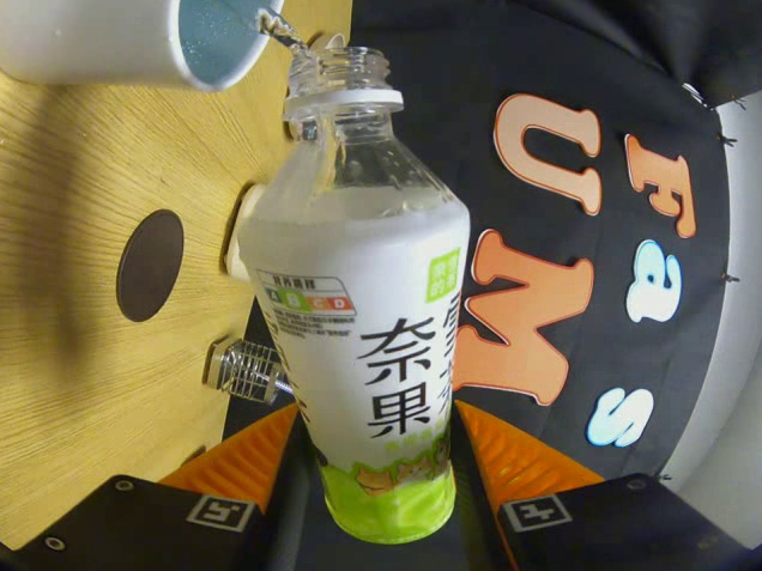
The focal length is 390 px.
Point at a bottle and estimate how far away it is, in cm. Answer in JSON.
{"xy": [355, 225], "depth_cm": 7.7}
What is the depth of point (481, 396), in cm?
66.7
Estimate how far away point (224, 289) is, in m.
0.455
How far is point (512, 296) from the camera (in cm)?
70.1
